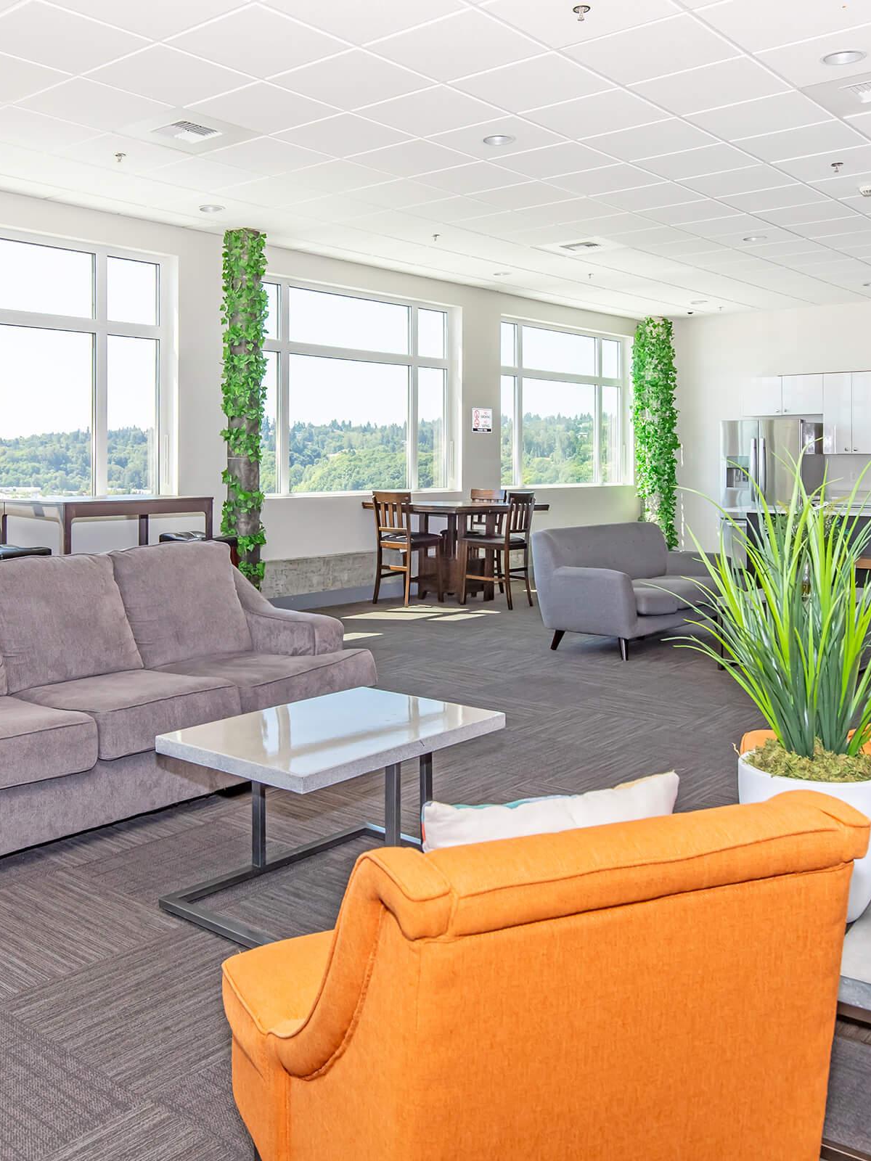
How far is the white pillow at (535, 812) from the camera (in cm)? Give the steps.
Opposite edges: (422, 826), (677, 795)
True size ≈ 37.1 cm
Size in pixels = √((677 - 422)² + (826 - 795)²) = 257 px
Focal length ≈ 1110 px
Distance = focal length × true size / size in pixels = 1110 × 37.1 / 257 = 160.2 cm
